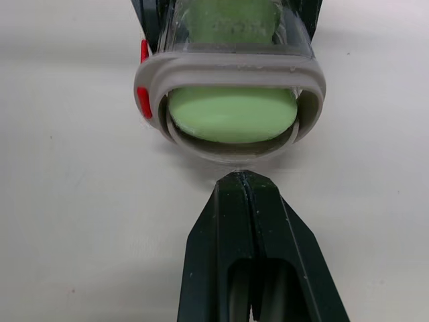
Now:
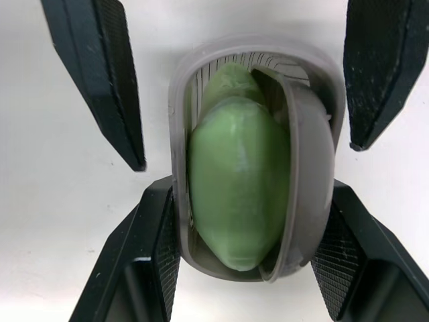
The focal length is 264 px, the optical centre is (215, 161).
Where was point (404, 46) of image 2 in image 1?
moved
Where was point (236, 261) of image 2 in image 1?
moved
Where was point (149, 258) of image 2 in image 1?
moved
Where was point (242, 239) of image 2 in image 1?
moved
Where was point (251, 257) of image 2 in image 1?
moved
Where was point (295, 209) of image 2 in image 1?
moved
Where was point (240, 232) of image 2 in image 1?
moved
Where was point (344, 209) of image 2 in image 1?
on the gripper
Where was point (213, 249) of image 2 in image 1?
moved
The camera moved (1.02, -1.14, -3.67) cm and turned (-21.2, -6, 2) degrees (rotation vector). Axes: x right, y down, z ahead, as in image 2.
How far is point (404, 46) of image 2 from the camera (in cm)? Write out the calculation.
Match in image 1: it moved, so can't triangulate
Depth ≈ 6.1 cm
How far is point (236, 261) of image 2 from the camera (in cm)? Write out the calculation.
Match in image 1: it moved, so can't triangulate
Depth ≈ 6.6 cm
